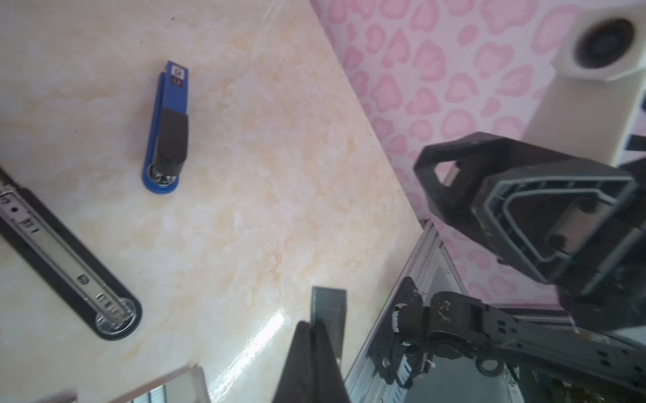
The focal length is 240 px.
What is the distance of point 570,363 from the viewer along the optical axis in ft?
1.08

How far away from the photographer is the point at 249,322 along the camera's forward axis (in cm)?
30.2

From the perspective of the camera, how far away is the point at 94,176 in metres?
0.23

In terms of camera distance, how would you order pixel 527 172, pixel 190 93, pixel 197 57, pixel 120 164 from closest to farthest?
pixel 527 172 → pixel 120 164 → pixel 190 93 → pixel 197 57

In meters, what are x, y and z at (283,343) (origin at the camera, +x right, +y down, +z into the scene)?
(-0.055, 0.179, 0.325)

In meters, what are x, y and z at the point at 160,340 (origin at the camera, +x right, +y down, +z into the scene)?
(-0.167, 0.133, 0.237)

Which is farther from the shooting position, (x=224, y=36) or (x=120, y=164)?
(x=224, y=36)

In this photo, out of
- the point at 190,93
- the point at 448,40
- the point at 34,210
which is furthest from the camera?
the point at 448,40

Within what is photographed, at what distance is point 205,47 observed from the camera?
35.8cm

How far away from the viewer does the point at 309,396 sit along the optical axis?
6.4 cm

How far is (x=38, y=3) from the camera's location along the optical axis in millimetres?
235

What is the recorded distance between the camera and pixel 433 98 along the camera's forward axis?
0.59 m

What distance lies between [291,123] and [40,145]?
322 millimetres

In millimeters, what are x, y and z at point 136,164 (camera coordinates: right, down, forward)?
(-213, -39, 260)

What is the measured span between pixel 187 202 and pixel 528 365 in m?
0.49

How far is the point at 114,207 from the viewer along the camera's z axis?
0.24 meters

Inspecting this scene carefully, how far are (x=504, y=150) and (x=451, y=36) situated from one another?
1.567 ft

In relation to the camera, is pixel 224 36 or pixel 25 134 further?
pixel 224 36

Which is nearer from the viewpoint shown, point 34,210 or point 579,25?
point 579,25

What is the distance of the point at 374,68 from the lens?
24.80 inches

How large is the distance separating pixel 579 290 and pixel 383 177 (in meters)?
0.47

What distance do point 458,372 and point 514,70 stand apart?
2.058ft

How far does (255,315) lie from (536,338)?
389mm
